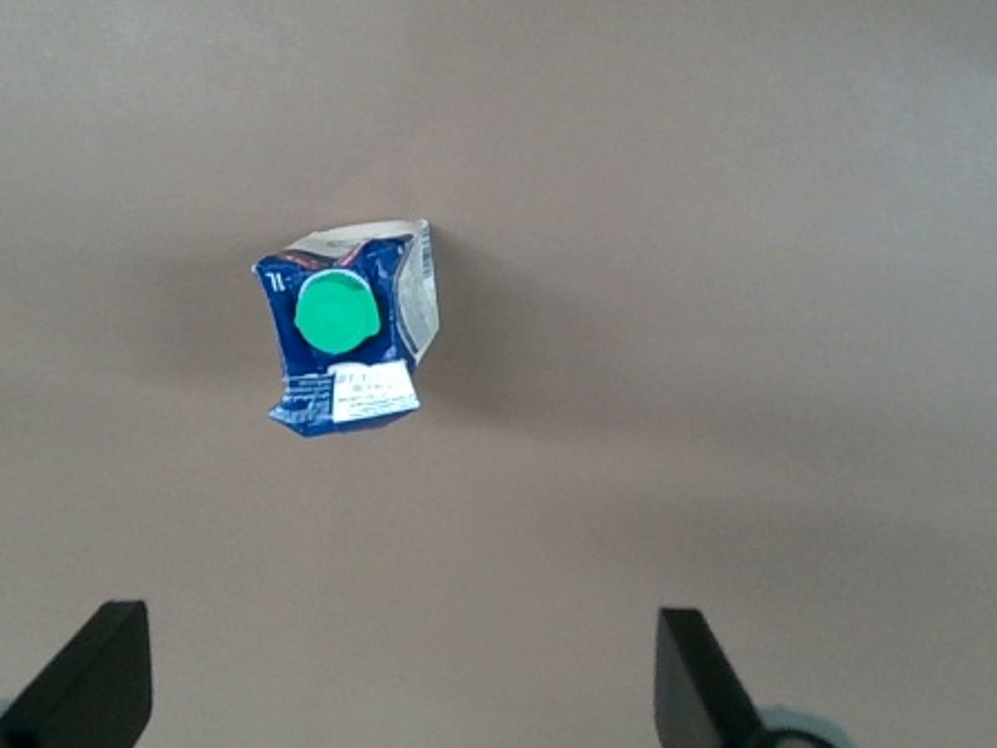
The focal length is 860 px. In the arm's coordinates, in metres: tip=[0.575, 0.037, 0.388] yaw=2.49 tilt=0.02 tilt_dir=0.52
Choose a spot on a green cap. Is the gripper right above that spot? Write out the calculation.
Green cap: at (337, 310)
Where the gripper would land: (451, 325)
Gap right in the image ≈ -0.041 m
Gap up in the image ≈ 0.036 m
Image right, in the arm's axes = (cos(yaw), sin(yaw)) = (cos(2.49), sin(2.49)) = (-0.795, 0.606)
Image up, in the arm's axes = (-sin(yaw), cos(yaw)) = (-0.606, -0.795)
Move = gap right × image right + gap up × image up = -0.041 × (-0.795, 0.606) + 0.036 × (-0.606, -0.795) = (0.011, -0.053) m
Target = tip + move = (0.575, 0.037) + (0.011, -0.053) = (0.586, -0.016) m
Distance to move = √(0.011² + (-0.053)²) = 0.054 m
Lined up (within 0.02 m)? 0.054 ≥ 0.02, so no
